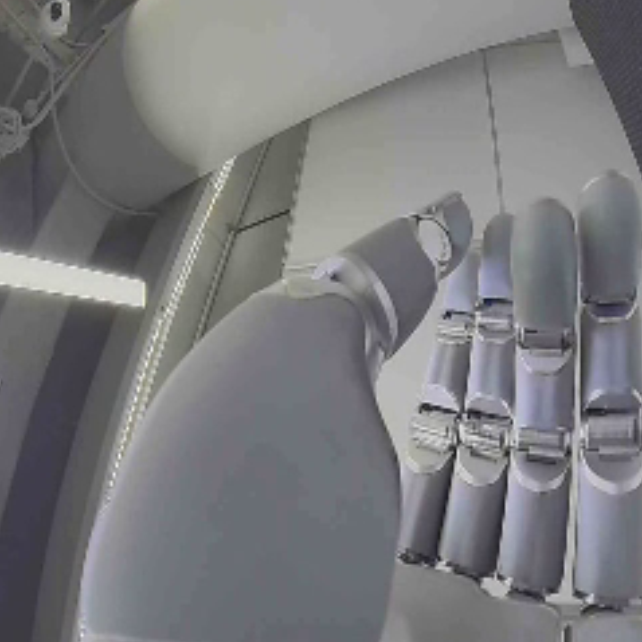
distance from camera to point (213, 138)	1.58 metres
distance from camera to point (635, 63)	0.29 metres
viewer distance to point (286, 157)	2.15 metres
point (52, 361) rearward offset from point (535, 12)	0.63 metres
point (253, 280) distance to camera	1.86 metres
